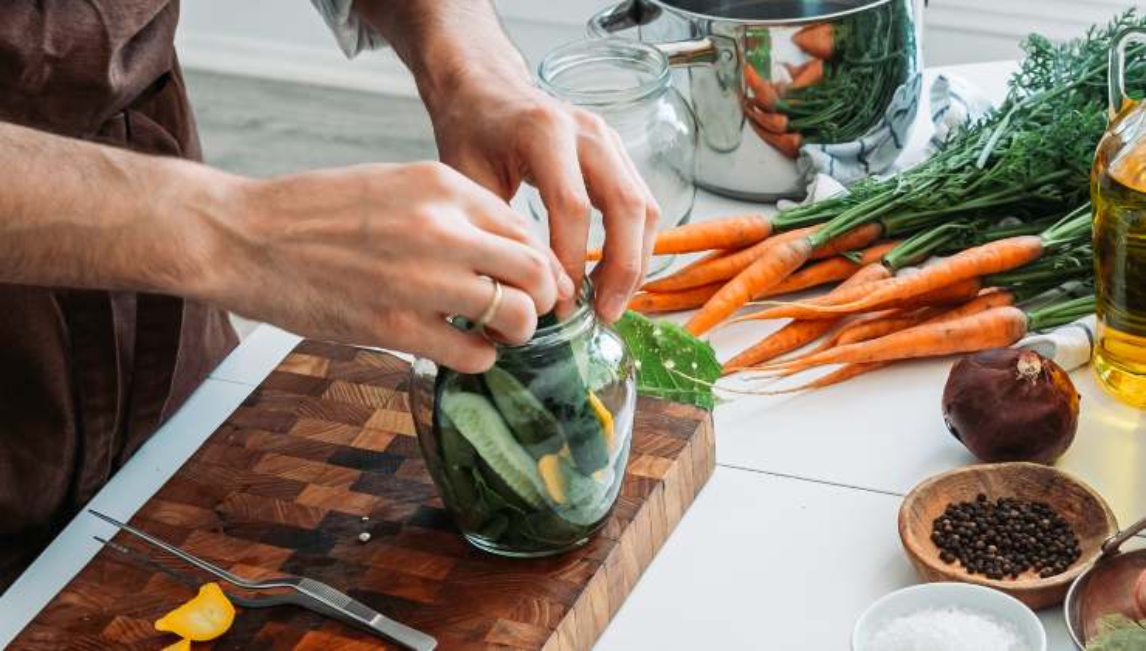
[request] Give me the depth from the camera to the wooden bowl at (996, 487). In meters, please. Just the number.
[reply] 1.16
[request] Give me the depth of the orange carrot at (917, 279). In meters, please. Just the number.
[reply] 1.32
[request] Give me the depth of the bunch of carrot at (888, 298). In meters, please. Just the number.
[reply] 1.32
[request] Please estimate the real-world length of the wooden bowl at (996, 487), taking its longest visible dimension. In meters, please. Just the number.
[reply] 0.10
